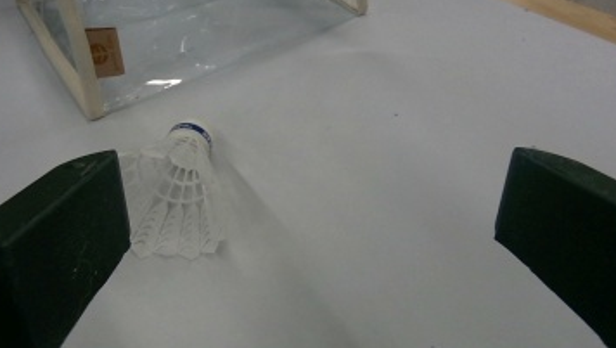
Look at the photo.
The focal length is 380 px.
1. At what distance from the camera does the brown tag at column 104, row 51 appear? A rough figure will do.
The depth is 22 cm.
2. I'm checking: the white shuttlecock at column 177, row 198 further than 32 cm from the camera?
No
3. Out of pixel column 526, row 170 and pixel column 210, row 82, which one is the farther away?
Pixel column 210, row 82 sits farther back.
4. Check whether the distance from the camera to pixel column 137, row 141 is below 36 cm.
Yes
5. Is pixel column 495, row 146 less than 60 cm from the camera?
Yes
6. Tell me the distance between the white shuttlecock at column 177, row 198 and the brown tag at column 104, row 51. A rough figure will do.
It's about 10 cm.
